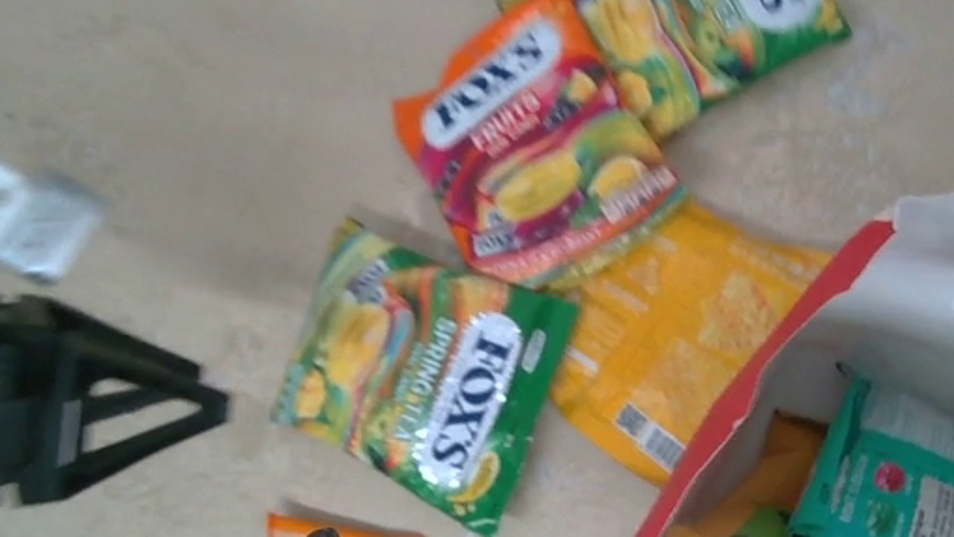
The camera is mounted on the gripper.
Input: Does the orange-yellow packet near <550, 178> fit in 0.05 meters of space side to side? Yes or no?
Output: no
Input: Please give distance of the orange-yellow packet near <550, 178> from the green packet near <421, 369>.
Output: 0.128 meters
